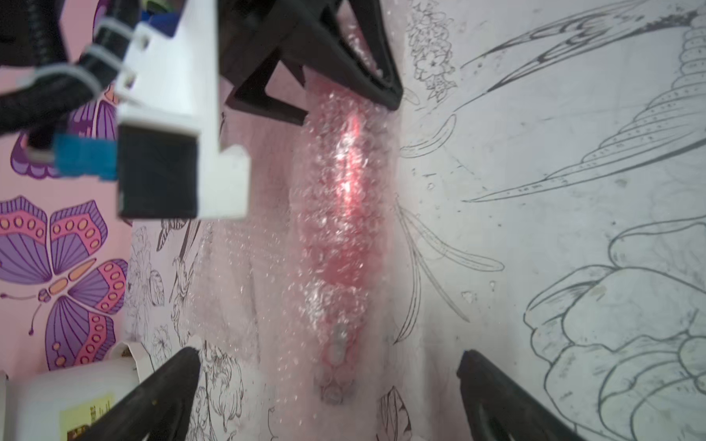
estimated depth of the surface at (446, 115) (millimeters): 171
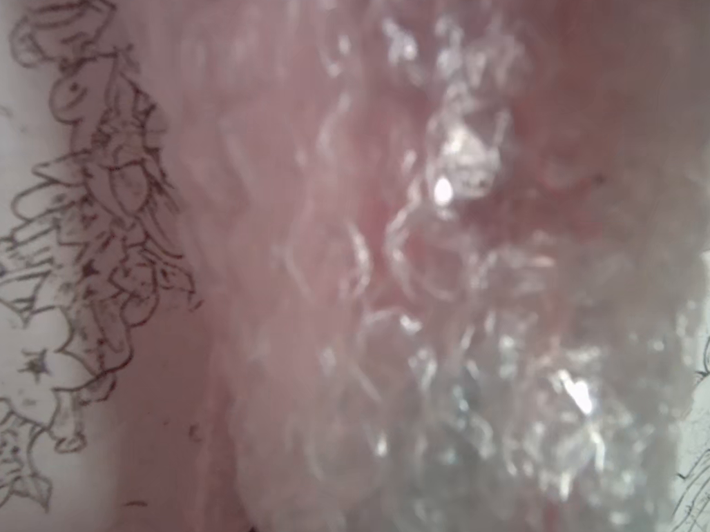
estimated depth of the surface at (679, 512) (millimeters): 139
